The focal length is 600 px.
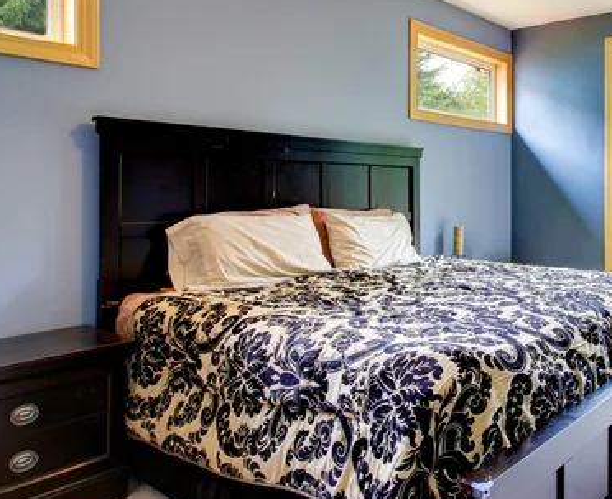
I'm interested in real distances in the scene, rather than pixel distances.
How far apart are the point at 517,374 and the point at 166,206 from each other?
1.81 metres

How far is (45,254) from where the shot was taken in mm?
2573

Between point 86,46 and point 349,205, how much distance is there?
1.67m

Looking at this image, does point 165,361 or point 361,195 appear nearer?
point 165,361

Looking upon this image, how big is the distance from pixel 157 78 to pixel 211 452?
1.73 metres

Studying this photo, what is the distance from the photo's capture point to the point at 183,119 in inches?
116

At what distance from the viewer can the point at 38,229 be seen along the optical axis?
8.36 ft

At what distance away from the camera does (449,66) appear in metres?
4.61

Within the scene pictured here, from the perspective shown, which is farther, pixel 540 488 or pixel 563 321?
pixel 563 321

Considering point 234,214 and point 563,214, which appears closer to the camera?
point 234,214

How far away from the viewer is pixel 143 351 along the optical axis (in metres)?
2.39

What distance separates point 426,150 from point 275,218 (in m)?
1.83

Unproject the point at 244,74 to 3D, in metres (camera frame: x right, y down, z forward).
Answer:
(-0.32, -0.93, 3.18)

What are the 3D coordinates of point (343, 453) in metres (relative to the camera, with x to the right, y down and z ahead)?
(0.10, 0.51, 1.54)

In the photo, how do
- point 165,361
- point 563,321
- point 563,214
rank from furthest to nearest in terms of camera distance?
point 563,214 > point 165,361 > point 563,321

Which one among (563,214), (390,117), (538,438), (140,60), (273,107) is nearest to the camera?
(538,438)

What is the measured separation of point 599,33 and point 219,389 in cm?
423

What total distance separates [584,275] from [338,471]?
6.25ft

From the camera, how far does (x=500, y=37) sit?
16.1 ft

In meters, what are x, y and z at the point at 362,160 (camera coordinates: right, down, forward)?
(0.36, -0.55, 3.67)

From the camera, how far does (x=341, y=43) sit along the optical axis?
365 centimetres

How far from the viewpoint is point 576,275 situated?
284 centimetres

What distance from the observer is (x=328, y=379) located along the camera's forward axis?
1601 millimetres
